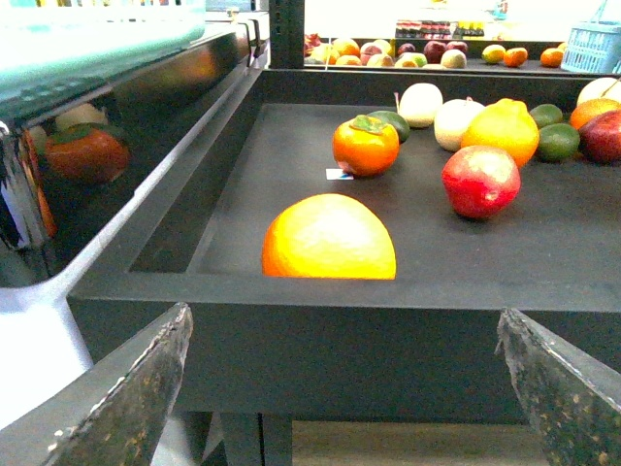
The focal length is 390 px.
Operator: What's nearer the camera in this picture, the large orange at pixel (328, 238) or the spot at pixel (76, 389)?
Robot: the spot at pixel (76, 389)
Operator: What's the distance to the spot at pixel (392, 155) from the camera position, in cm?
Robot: ~49.0 centimetres
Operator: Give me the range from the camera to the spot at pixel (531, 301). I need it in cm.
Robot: ~18.7 centimetres
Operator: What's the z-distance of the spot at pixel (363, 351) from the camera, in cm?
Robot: ~19.4 centimetres
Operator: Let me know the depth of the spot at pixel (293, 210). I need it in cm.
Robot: ~25.1 centimetres
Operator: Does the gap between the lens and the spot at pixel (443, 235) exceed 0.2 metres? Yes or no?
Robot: yes
